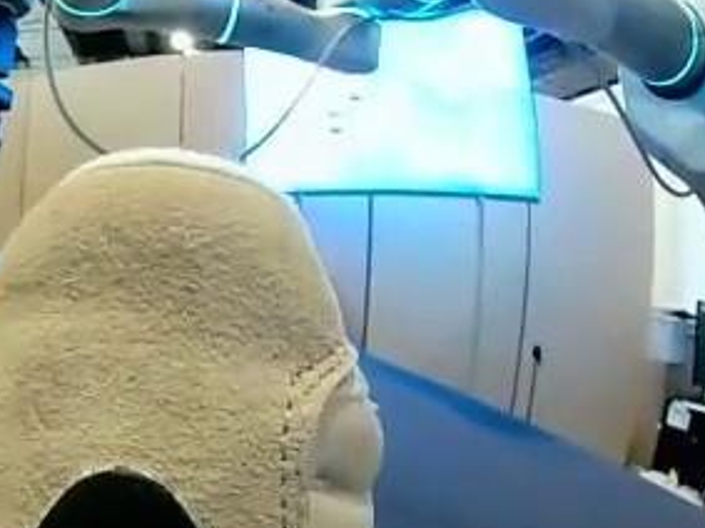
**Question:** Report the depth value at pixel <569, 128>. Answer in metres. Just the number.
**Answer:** 2.53

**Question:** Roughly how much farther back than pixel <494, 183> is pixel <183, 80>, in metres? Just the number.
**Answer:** 0.50

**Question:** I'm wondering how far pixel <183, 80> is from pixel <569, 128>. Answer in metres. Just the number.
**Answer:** 1.88

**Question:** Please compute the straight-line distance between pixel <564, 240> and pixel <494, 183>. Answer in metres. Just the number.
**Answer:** 1.06

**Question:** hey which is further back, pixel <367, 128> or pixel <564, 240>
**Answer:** pixel <564, 240>

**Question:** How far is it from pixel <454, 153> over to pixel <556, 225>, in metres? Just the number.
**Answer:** 1.06

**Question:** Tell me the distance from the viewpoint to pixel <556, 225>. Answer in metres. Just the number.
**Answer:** 2.48

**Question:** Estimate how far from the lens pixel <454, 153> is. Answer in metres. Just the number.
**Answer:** 1.68

